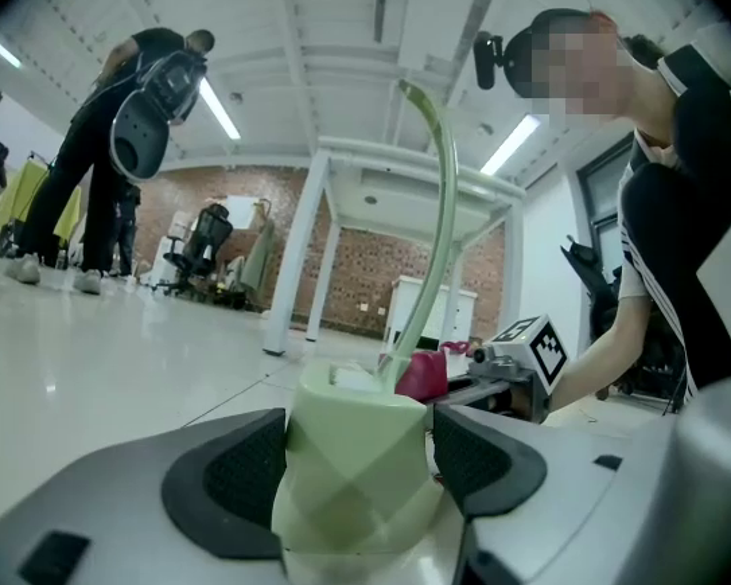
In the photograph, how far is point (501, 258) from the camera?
9.949ft

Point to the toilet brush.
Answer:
(356, 483)

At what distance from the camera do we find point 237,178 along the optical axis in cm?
300.7

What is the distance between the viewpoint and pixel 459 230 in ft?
3.13

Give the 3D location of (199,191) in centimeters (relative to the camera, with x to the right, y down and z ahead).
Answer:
(-301.2, -191.9, 293.2)

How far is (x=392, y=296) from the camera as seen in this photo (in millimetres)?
2729

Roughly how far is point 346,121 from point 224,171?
2378 mm

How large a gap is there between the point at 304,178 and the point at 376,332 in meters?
2.72

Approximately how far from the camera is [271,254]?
2.83 m

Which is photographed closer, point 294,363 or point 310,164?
point 294,363

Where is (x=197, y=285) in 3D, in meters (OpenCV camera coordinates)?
(-2.214, -0.123, 2.224)

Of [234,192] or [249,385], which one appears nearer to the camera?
[249,385]

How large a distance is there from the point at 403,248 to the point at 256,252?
200.5cm

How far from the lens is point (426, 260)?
295.4cm

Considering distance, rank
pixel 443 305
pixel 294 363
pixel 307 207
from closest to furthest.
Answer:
pixel 294 363 < pixel 307 207 < pixel 443 305

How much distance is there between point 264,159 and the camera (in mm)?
3062

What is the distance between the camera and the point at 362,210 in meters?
1.02

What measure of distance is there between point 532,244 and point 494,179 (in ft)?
8.85
